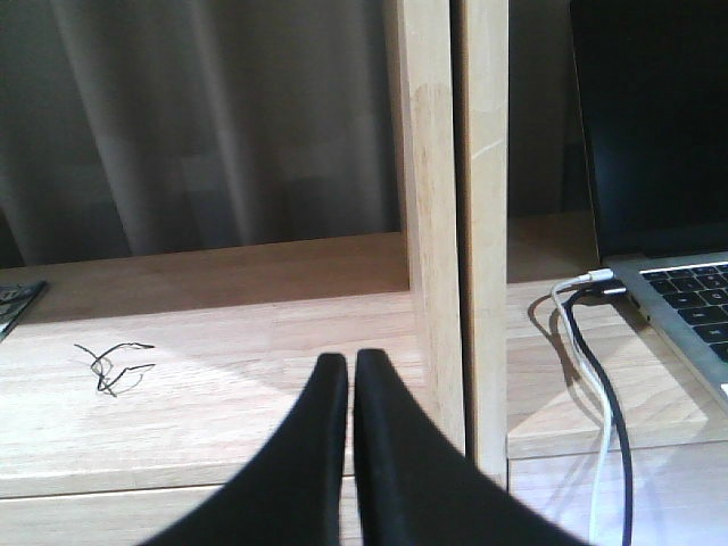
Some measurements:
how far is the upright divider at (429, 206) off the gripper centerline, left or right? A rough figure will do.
37 millimeters to the right
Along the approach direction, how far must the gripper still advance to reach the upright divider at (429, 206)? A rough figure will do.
142 millimeters
